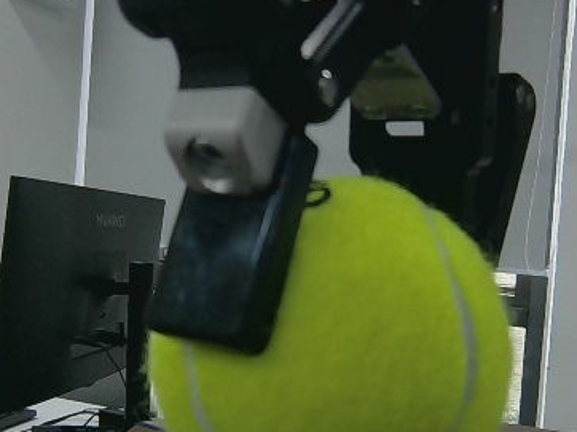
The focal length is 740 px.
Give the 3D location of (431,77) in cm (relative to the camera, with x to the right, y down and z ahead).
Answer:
(3.8, -3.7, 20.0)

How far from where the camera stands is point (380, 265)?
0.447 ft

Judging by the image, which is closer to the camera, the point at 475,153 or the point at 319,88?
the point at 319,88

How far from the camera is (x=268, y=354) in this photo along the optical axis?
132mm

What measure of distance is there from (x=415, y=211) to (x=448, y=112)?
73mm

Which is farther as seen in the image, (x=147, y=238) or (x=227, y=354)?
(x=147, y=238)

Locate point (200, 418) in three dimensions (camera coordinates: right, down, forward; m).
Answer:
(-0.017, 0.038, 0.138)

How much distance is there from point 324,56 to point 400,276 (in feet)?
0.140

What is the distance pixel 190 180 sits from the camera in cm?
13.4

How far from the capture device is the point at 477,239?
22.5 cm

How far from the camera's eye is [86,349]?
1.166 metres

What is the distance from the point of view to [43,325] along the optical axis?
3.443 ft

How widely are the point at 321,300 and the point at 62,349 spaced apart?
3.425 feet

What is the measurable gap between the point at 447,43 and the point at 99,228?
3.368 ft

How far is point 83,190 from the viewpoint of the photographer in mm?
1123

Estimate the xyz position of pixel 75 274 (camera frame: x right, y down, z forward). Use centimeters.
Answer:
(-32.5, 9.0, 111.6)

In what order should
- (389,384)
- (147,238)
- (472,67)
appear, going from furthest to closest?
(147,238) → (472,67) → (389,384)

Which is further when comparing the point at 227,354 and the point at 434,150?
the point at 434,150

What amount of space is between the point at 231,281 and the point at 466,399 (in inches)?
1.90

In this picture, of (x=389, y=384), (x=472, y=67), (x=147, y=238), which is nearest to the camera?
(x=389, y=384)

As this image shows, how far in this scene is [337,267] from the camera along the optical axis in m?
0.136

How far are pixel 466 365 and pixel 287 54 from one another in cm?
6.4

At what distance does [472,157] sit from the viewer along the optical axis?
211 mm
